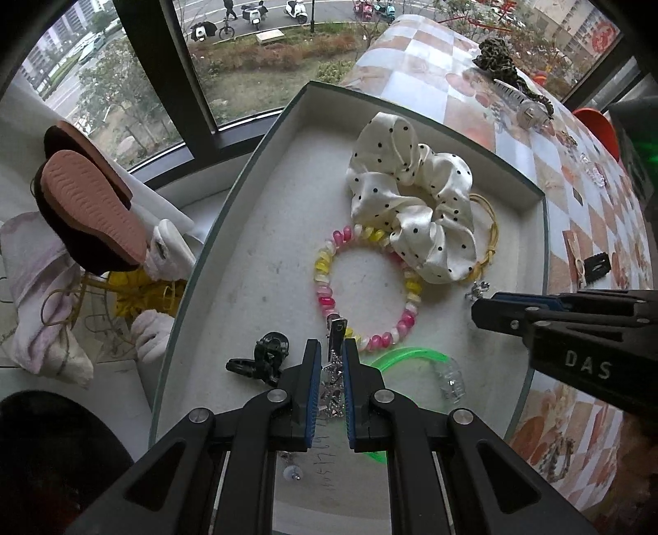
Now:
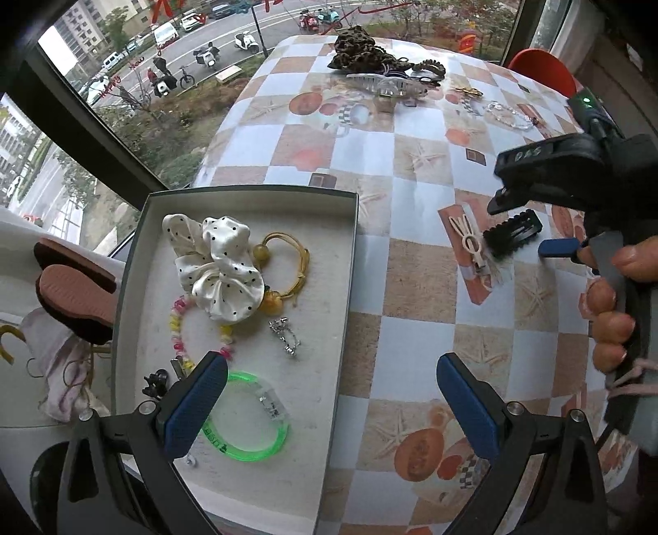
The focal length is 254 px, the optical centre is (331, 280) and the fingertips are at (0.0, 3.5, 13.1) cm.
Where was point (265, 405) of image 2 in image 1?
[455, 390]
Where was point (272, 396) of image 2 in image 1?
[459, 379]
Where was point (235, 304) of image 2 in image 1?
[452, 259]
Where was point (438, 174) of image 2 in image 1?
[560, 201]
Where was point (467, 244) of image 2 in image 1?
[577, 265]
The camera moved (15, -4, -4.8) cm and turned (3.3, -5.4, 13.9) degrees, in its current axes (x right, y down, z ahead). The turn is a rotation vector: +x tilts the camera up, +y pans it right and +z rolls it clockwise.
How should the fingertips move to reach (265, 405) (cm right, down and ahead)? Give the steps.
Match in image 1: (455, 390)
Lens distortion: too large to triangulate
Depth by eye: about 16.8 cm
Right of the camera: about -4.9 cm
Down from the camera: about 9.3 cm
From the fingertips = (right, down, depth) - fingertips = (-4.9, 9.3, 16.8) - (0.0, 3.5, 13.1) = (-4.9, 5.8, 3.7) cm
Would the fingertips close on that exact spot? no
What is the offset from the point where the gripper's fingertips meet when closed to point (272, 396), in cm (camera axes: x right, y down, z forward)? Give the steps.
Match in image 1: (459, 379)
Lens distortion: too large to triangulate
Depth by eye: about 17.8 cm
Right of the camera: about -4.6 cm
Down from the camera: about 8.9 cm
From the fingertips = (right, down, depth) - fingertips = (-4.6, 8.9, 17.8) - (0.0, 3.5, 13.1) = (-4.6, 5.4, 4.7) cm
Would the fingertips close on that exact spot? no
